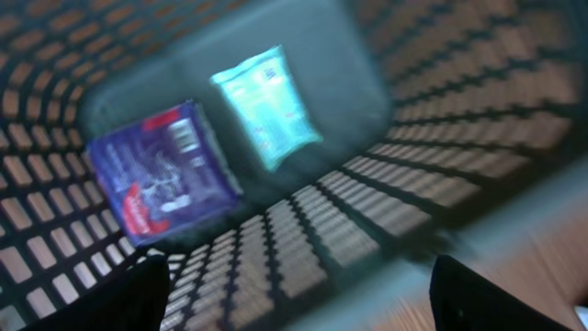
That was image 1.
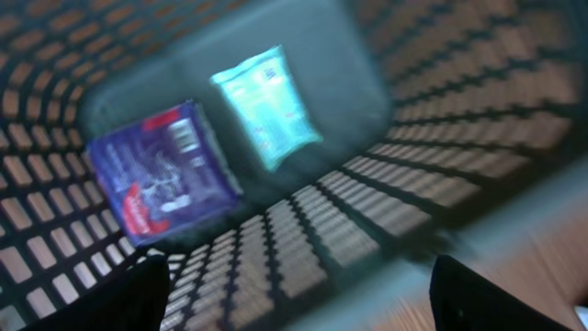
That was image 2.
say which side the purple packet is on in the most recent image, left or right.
left
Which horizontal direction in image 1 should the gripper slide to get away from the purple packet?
right
